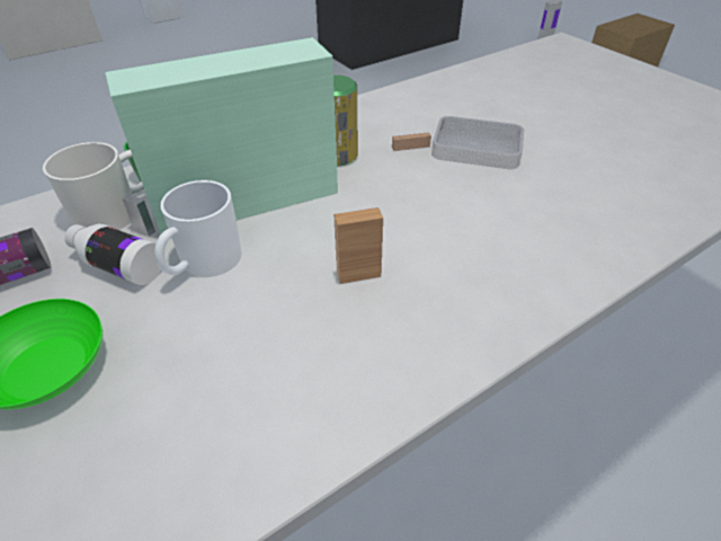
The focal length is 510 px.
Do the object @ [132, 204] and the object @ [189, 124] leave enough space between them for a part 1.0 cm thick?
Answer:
nope
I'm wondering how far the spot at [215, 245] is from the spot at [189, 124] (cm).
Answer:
about 14.3 cm
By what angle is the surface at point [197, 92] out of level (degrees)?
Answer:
about 90 degrees
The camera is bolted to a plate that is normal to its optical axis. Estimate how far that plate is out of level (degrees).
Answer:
about 46 degrees
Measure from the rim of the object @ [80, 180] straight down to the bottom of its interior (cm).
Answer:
about 8.8 cm
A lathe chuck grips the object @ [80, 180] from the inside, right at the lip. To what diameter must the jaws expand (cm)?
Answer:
about 8.4 cm
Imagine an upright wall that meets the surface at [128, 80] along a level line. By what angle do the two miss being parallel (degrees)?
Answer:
about 90 degrees
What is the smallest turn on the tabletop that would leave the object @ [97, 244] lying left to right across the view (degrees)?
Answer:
about 26 degrees
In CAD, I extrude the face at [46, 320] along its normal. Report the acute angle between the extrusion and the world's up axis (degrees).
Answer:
about 46 degrees
